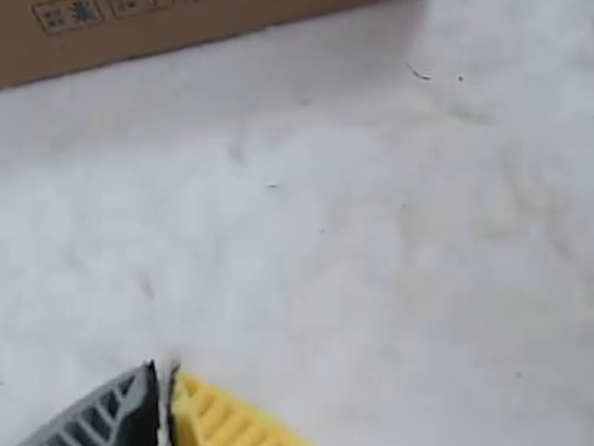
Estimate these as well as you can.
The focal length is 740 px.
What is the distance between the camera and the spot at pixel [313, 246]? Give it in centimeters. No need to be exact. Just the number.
22
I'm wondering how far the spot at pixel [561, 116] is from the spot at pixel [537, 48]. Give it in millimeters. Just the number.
28
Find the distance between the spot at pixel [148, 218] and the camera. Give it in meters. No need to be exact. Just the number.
0.23
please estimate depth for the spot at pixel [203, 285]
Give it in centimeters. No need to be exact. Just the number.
22
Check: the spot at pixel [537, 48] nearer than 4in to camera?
no
